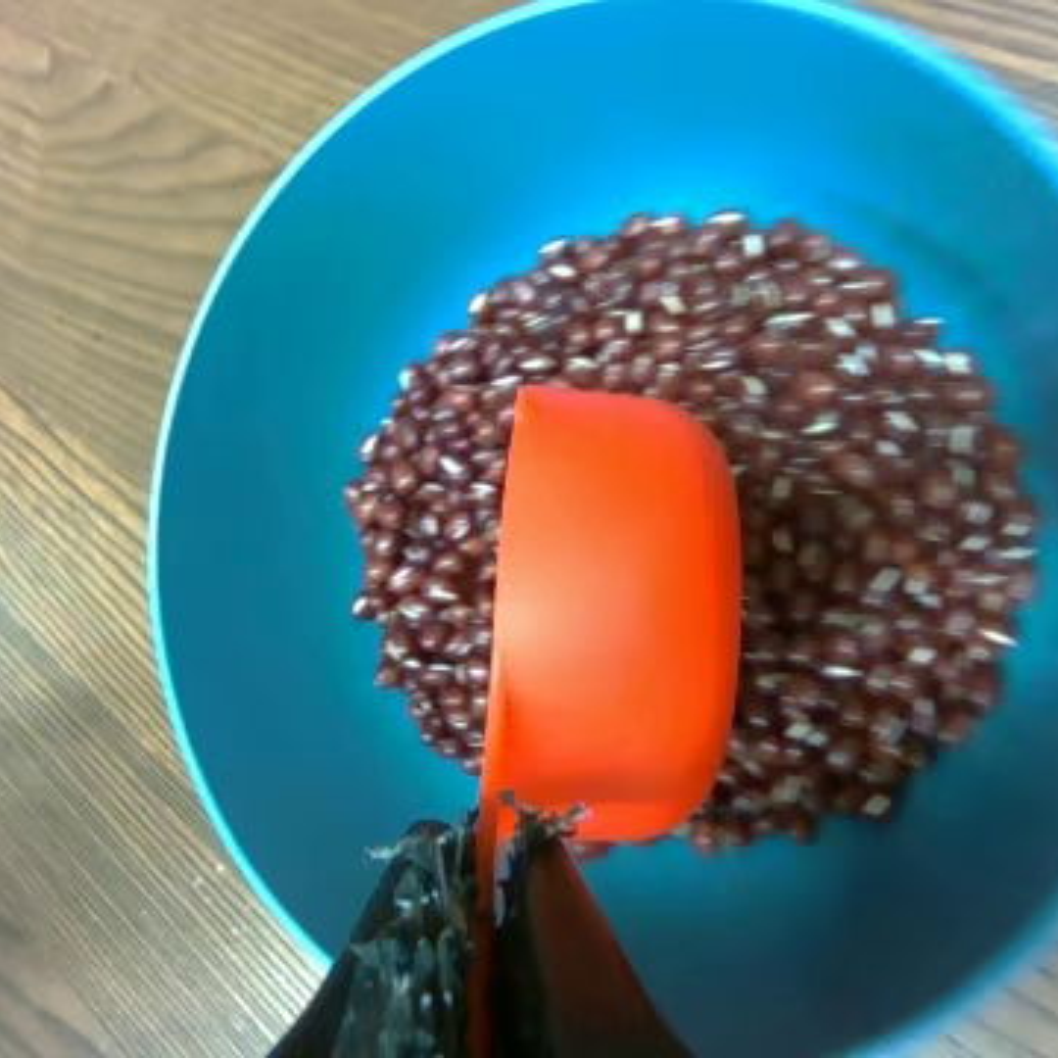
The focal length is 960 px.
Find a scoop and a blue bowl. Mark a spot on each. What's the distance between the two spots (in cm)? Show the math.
Scoop: at (621, 545), depth ~ 11.4 cm
Blue bowl: at (589, 113), depth ~ 16.7 cm
Offset in the image plane ~ 7.5 cm
Depth offset = 16.7 - 11.4 = 5.3 cm
Distance = sqrt(offset in the image plane**2 + depth offset**2) = sqrt(7.5**2 + 5.3**2) = 9.2 cm
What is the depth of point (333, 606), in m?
0.206
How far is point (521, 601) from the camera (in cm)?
11.1
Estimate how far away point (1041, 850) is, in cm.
12.3
